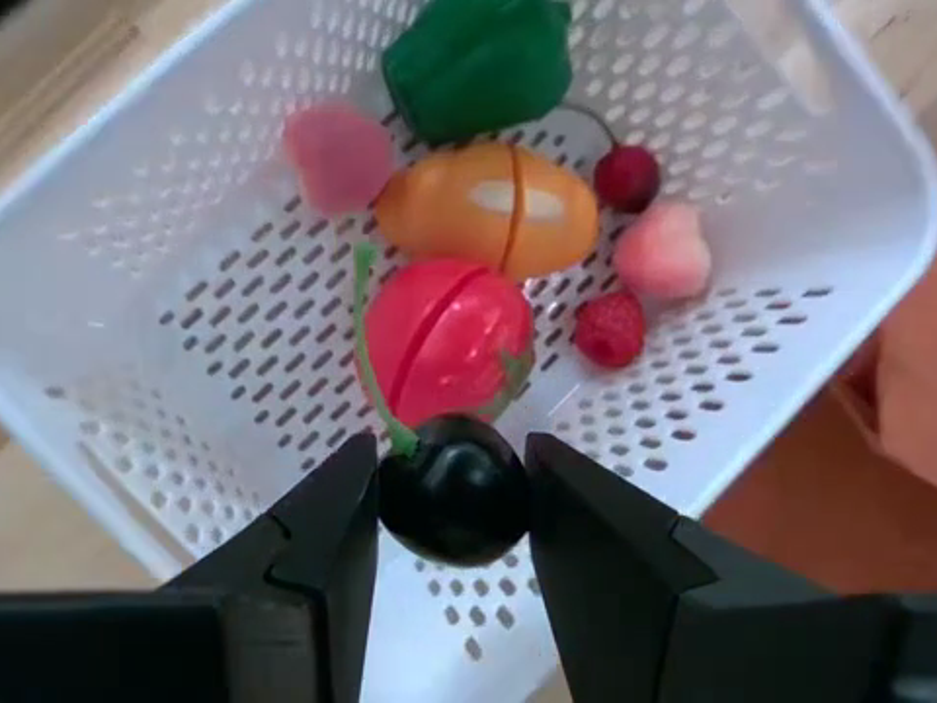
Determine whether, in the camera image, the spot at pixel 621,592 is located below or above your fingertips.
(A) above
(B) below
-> B
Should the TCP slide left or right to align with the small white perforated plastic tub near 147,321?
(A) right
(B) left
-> B
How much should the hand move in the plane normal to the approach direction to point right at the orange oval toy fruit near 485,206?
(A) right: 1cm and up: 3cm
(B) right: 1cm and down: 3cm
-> A
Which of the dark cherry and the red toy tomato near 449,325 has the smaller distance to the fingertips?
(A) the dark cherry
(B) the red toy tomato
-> A
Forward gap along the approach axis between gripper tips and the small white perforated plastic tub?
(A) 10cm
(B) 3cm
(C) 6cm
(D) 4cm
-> A
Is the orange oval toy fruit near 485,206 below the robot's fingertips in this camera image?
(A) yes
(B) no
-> B
